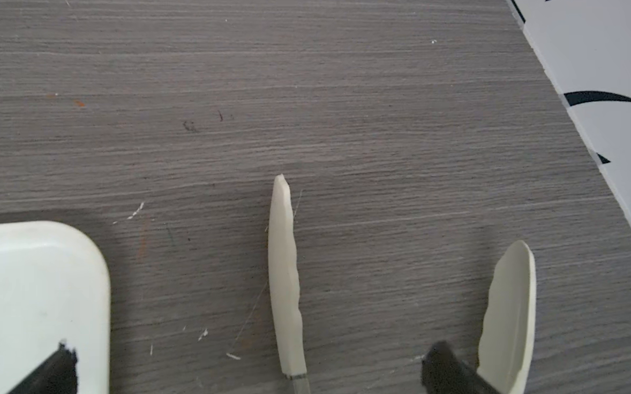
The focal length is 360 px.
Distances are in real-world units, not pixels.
The vector from the spot at pixel (x=358, y=199) to the spot at pixel (x=69, y=114) has a length of 18.7 centimeters.
The spot at pixel (x=446, y=363) is at a depth of 9.6 centimeters.
From where the picture was taken, the spot at pixel (x=69, y=114) is about 19.7 centimeters away.
Measured from the camera, the spot at pixel (x=358, y=199) is 23.6 centimeters away.
Depth-wise, of the spot at pixel (x=14, y=10) and the spot at pixel (x=3, y=138), the nearer is the spot at pixel (x=3, y=138).
Relative to the camera, the spot at pixel (x=301, y=104) sits at a depth of 25.0 centimeters.
Measured from the camera, the spot at pixel (x=114, y=269) is 17.7 centimeters away.
